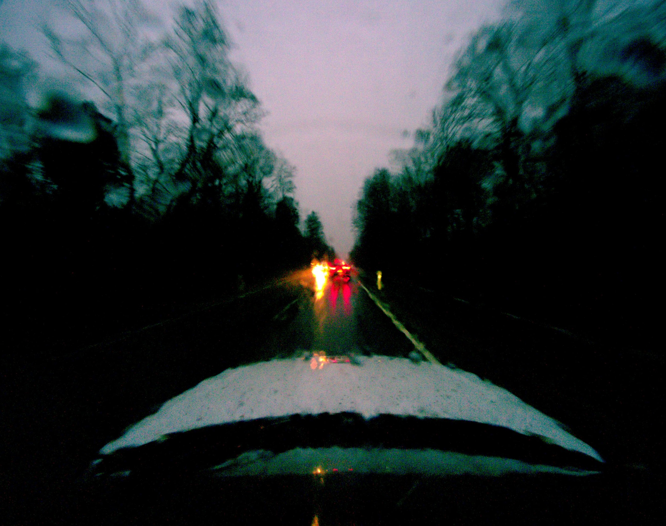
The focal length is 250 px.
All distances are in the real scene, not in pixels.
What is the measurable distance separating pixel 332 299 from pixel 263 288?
19.9 ft

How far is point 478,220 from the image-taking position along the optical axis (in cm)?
1632

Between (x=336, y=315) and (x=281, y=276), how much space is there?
3537 centimetres

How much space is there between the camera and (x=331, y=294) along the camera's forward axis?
2093 cm

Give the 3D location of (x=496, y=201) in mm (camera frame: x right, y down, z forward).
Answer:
(9658, -3582, 15149)

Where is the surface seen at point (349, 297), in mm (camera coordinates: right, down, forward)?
(996, 2945, 20811)

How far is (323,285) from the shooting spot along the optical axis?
68.3 ft

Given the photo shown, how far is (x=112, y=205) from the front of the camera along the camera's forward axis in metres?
18.5

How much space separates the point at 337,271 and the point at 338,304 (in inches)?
107

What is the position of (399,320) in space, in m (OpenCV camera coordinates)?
(1.61, 1.52, 6.51)

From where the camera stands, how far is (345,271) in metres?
21.0

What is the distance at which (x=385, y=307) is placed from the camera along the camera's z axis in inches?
328

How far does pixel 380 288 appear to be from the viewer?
15.0 metres

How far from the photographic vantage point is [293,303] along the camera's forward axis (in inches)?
378

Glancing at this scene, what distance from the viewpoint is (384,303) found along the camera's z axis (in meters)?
8.64
